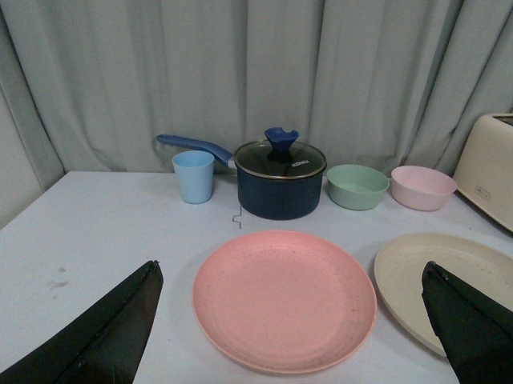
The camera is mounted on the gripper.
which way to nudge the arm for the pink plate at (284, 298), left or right Right
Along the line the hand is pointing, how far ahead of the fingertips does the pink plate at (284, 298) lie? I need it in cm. 22 centimetres
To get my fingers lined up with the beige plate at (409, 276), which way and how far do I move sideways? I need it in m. Right 0.21 metres
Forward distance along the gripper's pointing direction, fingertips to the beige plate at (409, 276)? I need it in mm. 254 millimetres
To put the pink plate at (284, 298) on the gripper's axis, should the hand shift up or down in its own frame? Down
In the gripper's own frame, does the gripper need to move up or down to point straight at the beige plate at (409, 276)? Down
